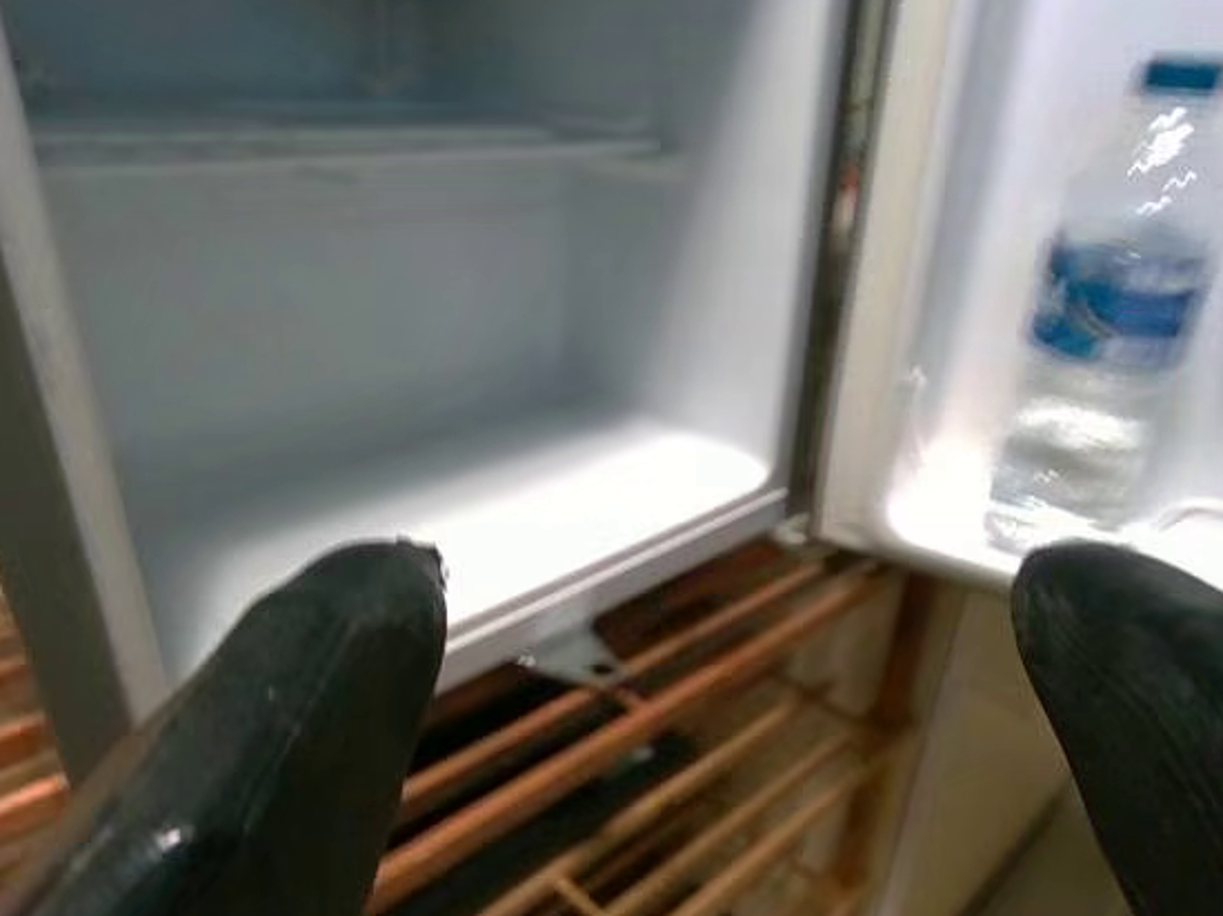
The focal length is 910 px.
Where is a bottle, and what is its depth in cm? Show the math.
Position in the image: (1132, 254)
Edges: (1043, 277), (1190, 327)
Size in pixels = √((1190 − 1043)² + (327 − 277)²) = 155 px
True size ≈ 6.0 cm
Depth = focal length × true size / size in pixels = 910 × 6.0 / 155 = 35.2 cm
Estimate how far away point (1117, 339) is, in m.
0.362
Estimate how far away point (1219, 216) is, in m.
0.363
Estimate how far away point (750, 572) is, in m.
0.543
